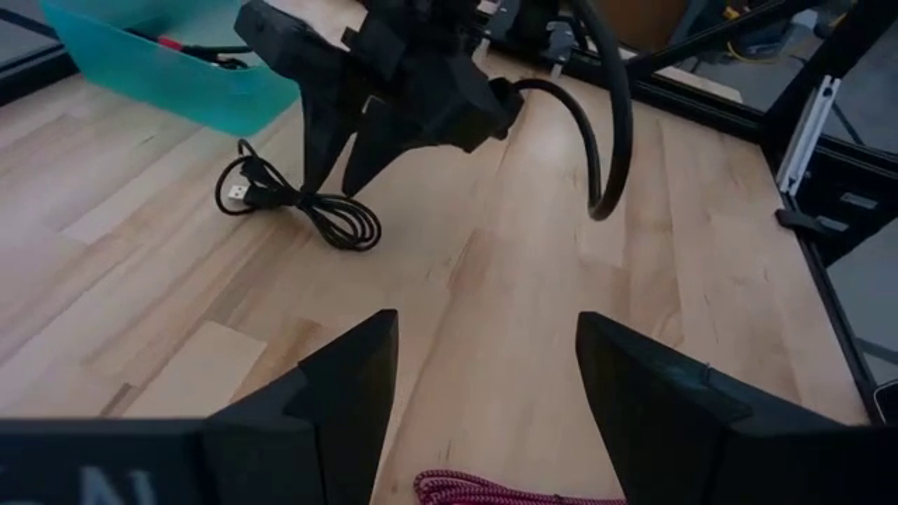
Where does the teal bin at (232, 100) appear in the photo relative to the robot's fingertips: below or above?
above
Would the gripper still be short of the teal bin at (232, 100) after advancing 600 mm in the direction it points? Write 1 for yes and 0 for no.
0
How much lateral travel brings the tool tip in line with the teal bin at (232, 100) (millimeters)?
left by 193 mm
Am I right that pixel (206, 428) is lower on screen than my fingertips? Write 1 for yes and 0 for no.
1
